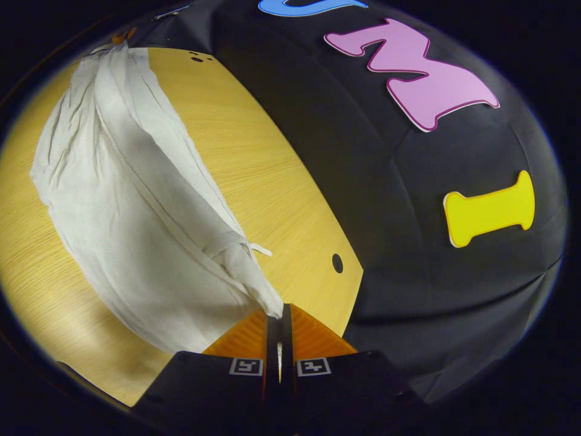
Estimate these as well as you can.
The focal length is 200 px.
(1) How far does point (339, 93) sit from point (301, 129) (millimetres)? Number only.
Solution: 143
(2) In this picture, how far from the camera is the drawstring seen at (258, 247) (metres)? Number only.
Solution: 0.287
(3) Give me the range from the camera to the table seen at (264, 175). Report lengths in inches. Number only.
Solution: 15.0
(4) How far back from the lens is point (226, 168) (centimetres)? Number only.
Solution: 31.0
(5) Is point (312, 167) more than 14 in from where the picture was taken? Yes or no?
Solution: yes
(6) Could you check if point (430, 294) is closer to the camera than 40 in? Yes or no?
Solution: yes
